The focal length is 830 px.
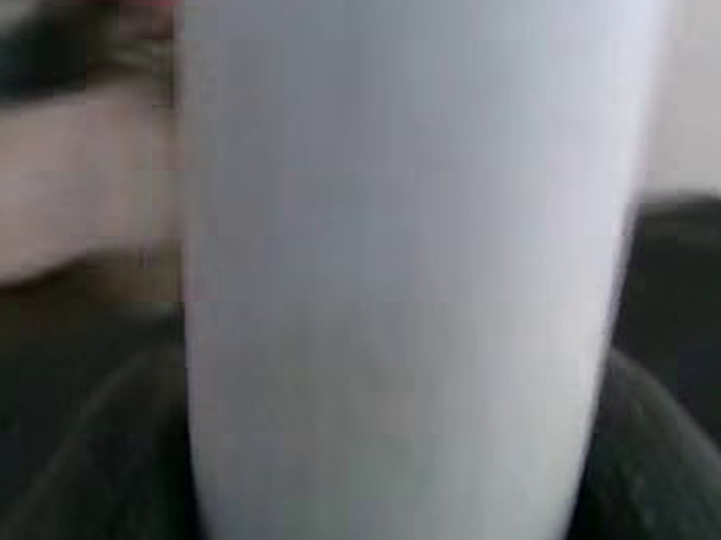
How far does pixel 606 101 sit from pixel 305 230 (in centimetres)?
2.2

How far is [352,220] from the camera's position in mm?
54

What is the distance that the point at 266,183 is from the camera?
0.06 m

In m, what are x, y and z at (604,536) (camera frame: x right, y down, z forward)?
(0.018, 0.020, 0.064)

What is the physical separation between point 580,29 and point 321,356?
27 mm

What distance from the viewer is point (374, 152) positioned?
0.05m

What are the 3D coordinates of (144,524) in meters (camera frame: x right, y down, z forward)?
(-0.016, 0.019, 0.061)

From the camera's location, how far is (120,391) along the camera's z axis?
0.247 feet

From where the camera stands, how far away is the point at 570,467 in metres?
0.07

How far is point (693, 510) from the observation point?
0.06 m

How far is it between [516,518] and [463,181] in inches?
1.02

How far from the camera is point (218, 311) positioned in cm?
6.0

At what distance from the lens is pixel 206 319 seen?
0.202ft

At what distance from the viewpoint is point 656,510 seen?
0.204 ft

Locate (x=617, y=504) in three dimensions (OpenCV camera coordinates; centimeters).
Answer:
(1.9, 1.7, 6.4)

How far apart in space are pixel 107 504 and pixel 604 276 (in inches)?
1.61
